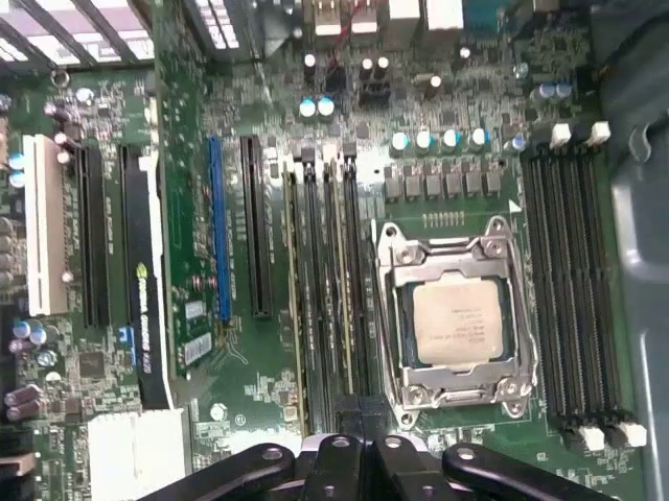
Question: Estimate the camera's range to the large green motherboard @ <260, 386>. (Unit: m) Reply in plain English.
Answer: 0.207 m from the camera.

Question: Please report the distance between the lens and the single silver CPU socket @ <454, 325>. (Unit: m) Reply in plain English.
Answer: Its depth is about 0.204 m.

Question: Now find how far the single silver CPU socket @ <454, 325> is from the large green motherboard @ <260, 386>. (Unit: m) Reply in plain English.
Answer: Looks like 0.101 m.

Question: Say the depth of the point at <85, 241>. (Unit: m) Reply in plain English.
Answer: About 0.202 m from the camera.

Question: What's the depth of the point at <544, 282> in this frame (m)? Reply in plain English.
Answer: Depth: 0.211 m.

